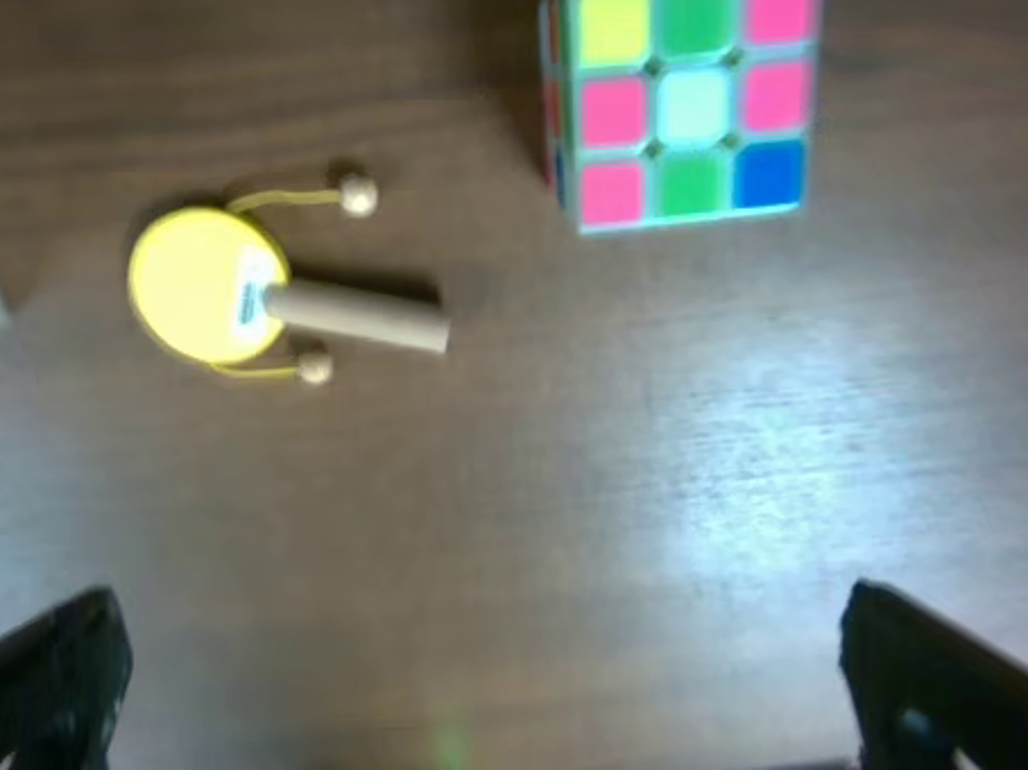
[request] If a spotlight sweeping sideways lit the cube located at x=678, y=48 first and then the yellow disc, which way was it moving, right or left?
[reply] Left
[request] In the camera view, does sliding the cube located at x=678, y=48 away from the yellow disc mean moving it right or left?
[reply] Right
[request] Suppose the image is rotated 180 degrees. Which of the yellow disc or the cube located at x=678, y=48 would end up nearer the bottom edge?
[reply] The cube
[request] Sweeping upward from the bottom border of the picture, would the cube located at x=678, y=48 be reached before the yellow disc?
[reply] No
